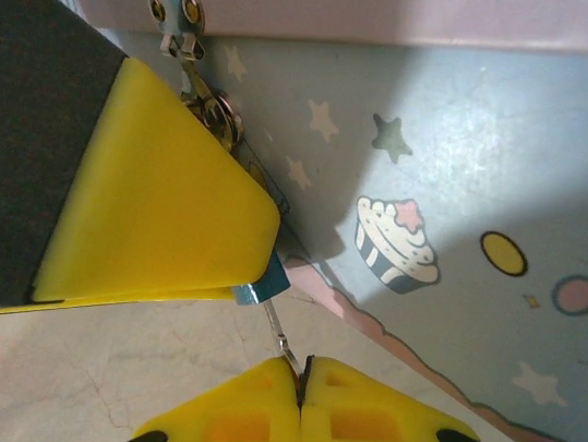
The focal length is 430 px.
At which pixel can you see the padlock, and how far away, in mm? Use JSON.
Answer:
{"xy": [262, 284], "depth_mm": 87}

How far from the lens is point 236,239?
0.073 metres

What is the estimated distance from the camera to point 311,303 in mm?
183

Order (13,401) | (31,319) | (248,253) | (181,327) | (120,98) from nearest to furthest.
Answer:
(120,98) → (248,253) → (181,327) → (13,401) → (31,319)

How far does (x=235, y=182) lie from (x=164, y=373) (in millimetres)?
177

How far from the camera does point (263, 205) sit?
81 millimetres

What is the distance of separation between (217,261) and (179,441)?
0.027 m

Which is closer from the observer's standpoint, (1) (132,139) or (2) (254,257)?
(1) (132,139)

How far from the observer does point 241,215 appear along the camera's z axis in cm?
7.4

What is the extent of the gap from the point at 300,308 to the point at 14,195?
0.145 m

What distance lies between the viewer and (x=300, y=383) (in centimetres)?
7.9

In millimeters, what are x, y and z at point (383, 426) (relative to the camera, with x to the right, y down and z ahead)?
(15, 34, 71)

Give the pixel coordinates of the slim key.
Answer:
[278, 335]

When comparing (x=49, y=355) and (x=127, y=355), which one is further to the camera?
(x=49, y=355)

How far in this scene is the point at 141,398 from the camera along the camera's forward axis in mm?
218

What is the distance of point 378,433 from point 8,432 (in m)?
0.307

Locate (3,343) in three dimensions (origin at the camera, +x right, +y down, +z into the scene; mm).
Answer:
(-237, 100, 346)

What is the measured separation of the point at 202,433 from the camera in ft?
0.215

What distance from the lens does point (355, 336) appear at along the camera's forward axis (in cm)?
16.4
